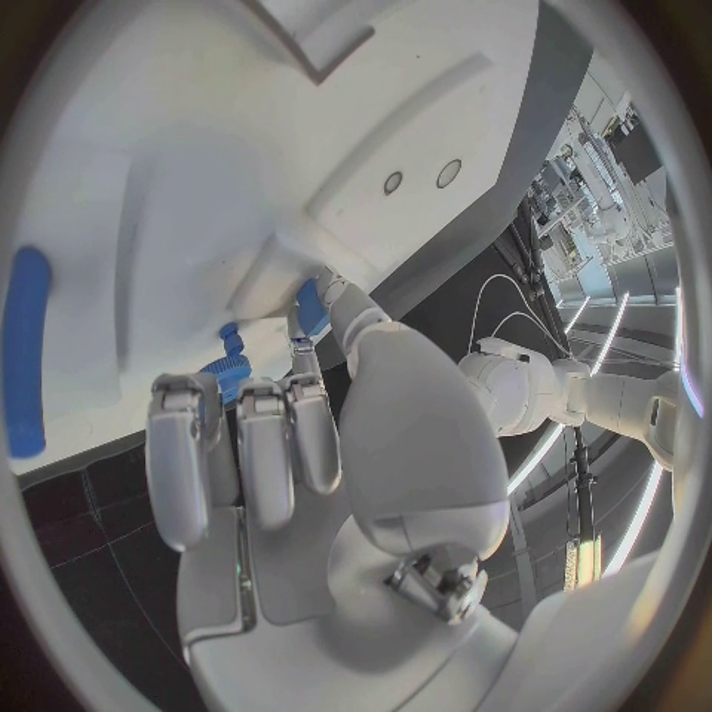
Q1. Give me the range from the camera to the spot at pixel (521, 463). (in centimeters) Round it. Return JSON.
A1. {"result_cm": 87}

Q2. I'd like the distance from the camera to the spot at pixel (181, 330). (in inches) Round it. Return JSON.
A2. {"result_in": 4}

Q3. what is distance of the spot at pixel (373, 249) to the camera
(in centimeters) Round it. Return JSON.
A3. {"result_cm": 15}

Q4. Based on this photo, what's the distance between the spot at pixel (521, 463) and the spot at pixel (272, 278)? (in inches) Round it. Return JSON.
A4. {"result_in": 56}

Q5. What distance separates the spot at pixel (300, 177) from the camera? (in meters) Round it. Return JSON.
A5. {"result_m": 0.07}

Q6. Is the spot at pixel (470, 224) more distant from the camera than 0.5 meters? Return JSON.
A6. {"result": false}

